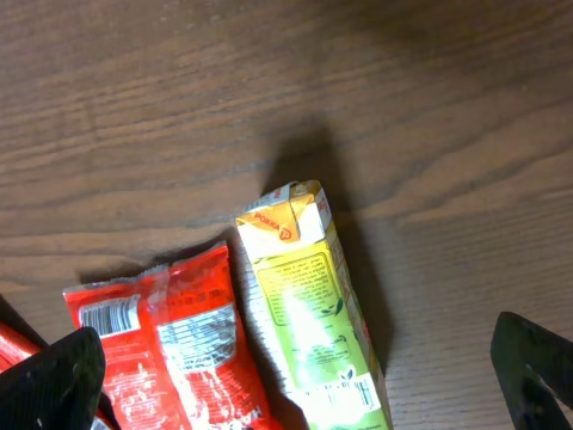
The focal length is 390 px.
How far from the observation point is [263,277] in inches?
7.01

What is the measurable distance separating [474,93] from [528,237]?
0.09 metres

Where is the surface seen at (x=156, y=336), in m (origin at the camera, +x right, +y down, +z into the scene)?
(-0.072, 0.068, 0.216)

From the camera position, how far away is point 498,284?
22.0 centimetres

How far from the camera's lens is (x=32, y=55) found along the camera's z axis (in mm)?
232

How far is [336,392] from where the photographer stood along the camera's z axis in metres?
0.18

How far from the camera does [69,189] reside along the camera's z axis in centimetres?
24.4

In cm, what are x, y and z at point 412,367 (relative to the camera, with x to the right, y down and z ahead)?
(7.7, 9.3, 23.5)

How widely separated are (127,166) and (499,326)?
0.21 meters

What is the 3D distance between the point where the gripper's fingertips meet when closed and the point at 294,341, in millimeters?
90

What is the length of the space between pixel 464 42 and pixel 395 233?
0.11 meters

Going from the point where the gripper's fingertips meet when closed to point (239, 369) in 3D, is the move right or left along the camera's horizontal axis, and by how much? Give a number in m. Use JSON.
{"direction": "left", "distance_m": 0.027}

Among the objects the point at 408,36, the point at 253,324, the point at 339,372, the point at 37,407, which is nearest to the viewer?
the point at 37,407

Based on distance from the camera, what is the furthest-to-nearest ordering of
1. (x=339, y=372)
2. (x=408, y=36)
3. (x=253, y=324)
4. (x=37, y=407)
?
1. (x=253, y=324)
2. (x=408, y=36)
3. (x=339, y=372)
4. (x=37, y=407)

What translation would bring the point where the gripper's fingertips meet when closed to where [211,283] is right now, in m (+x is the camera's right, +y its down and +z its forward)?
(-0.042, 0.004, 0.124)

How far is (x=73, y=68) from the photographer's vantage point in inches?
9.05

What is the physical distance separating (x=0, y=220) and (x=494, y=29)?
318mm

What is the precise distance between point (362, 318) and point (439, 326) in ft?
0.16

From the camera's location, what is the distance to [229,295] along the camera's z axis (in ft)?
0.72

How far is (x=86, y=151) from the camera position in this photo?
238 millimetres

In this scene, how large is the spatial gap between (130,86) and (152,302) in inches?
4.98

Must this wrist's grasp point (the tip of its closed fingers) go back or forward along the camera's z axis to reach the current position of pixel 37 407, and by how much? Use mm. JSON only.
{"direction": "back", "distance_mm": 22}

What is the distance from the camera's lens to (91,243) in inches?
9.79

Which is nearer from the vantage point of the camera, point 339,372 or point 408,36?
point 339,372

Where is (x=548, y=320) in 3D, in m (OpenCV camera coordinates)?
(0.150, 0.061, 0.220)

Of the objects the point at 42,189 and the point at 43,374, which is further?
the point at 42,189

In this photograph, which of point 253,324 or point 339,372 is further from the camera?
point 253,324
